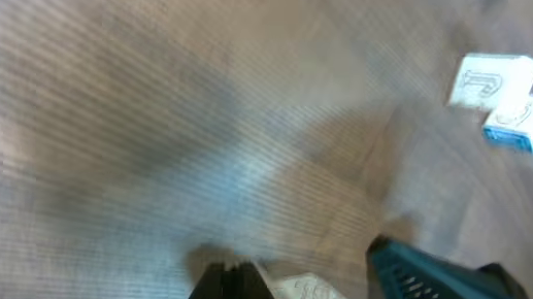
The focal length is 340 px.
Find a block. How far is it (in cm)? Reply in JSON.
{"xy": [496, 76], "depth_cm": 18.4}
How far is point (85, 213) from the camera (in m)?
0.11
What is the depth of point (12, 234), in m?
0.10
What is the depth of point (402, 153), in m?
0.20
